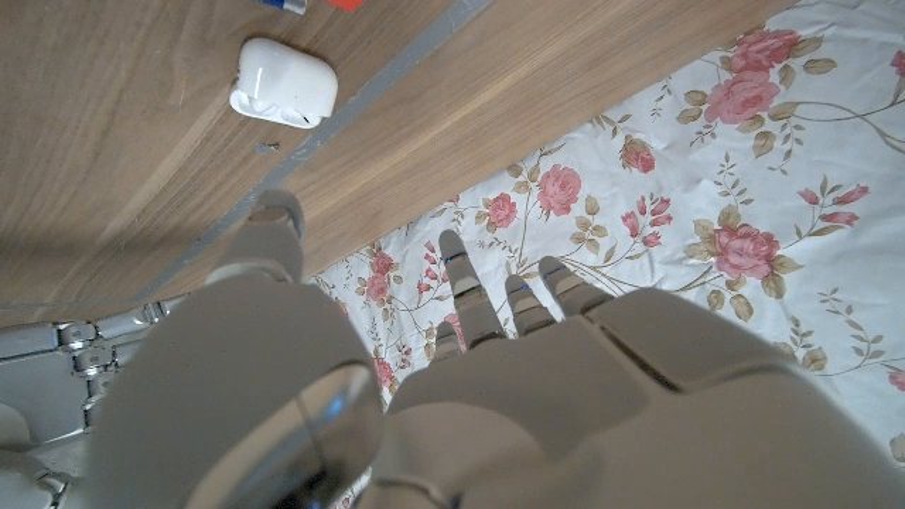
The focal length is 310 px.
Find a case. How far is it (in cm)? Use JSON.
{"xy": [283, 82], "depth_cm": 19.8}
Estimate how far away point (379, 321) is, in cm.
63.4
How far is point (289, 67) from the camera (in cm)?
19.6
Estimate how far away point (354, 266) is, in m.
0.66
